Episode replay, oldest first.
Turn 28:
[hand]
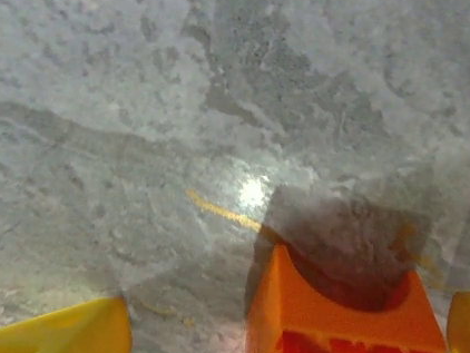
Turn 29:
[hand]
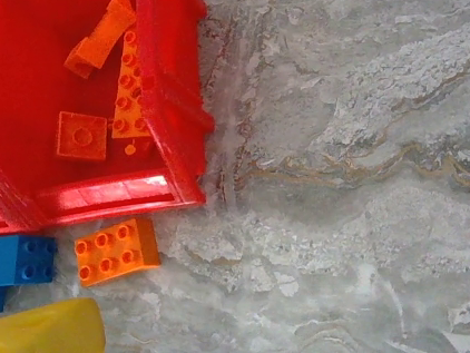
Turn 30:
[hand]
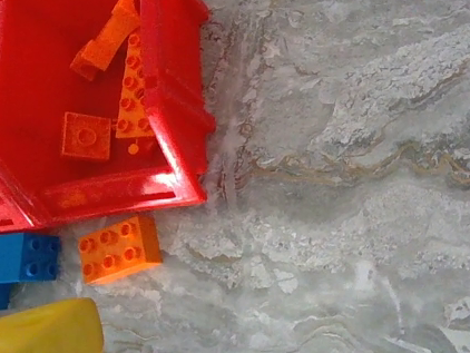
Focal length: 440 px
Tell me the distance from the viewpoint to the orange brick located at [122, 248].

29 cm

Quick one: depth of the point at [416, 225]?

24 cm

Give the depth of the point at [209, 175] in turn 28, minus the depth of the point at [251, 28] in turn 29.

-23 cm

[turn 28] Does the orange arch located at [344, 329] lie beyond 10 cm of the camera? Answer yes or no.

No

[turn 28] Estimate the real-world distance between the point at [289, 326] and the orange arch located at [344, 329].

1 cm

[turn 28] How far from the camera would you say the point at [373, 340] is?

7 cm

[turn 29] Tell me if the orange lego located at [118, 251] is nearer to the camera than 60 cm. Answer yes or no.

Yes

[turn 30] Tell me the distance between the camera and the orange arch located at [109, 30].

32 cm

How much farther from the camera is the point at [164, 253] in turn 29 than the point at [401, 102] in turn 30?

4 cm

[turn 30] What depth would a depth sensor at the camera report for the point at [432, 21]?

26 cm

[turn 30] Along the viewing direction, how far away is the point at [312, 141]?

27 cm

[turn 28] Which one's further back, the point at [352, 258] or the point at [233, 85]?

The point at [352, 258]

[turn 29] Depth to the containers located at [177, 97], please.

25 cm

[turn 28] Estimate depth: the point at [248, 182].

8 cm

